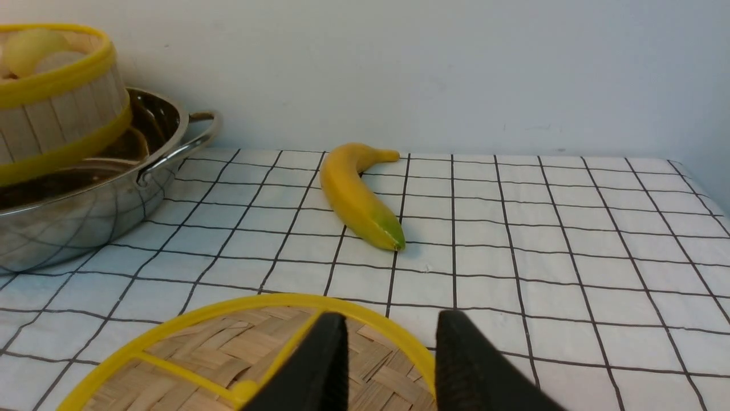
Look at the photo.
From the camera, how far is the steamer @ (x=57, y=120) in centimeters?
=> 38.9 cm
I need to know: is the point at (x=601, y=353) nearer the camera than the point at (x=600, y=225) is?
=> yes
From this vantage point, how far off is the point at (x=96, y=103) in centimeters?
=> 41.9 cm
